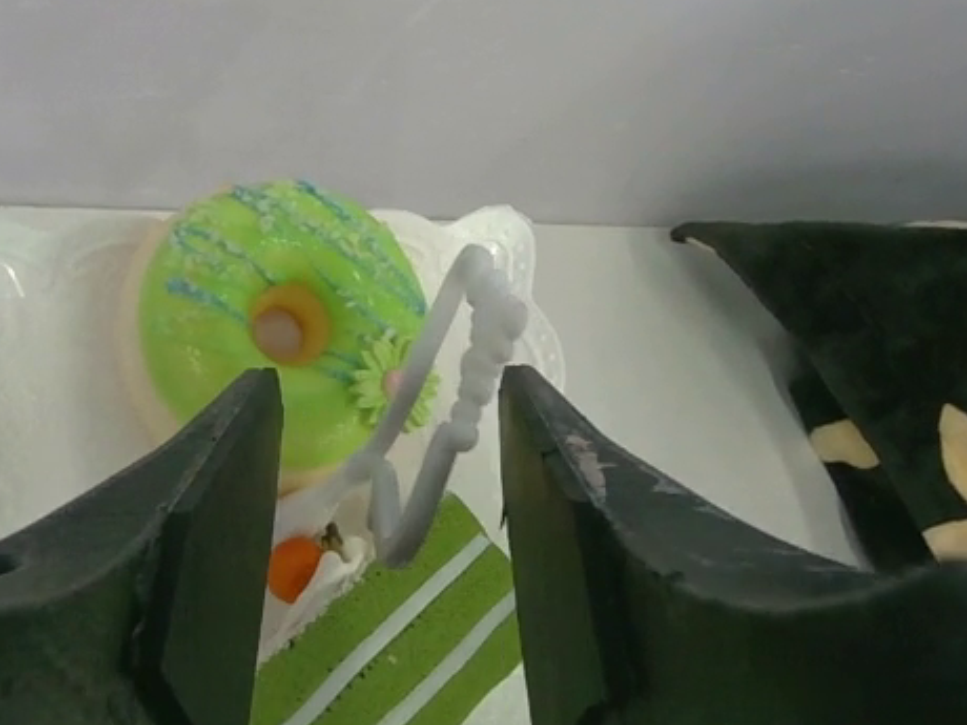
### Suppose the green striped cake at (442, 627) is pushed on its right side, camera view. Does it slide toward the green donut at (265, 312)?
yes

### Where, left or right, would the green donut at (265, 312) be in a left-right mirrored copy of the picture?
right

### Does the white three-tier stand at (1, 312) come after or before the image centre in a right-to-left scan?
after

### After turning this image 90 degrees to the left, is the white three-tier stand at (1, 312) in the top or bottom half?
bottom

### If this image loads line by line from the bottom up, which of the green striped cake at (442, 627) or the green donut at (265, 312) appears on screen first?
the green striped cake

